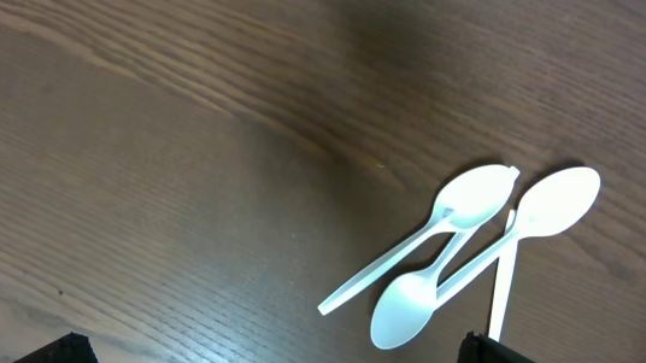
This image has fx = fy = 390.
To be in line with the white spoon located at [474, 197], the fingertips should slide 15 centimetres right.
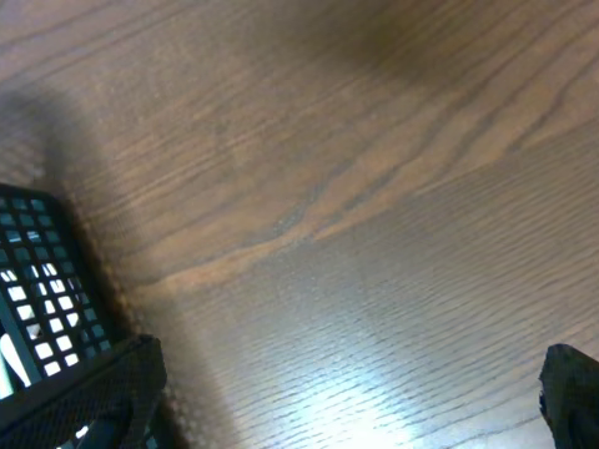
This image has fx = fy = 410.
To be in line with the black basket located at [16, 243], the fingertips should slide 20 centimetres left.
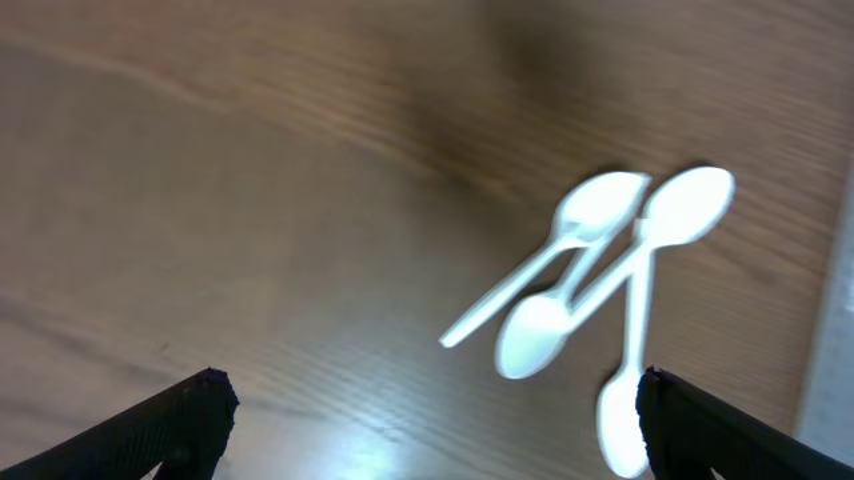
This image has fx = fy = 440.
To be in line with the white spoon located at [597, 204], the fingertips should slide 12 centimetres right.
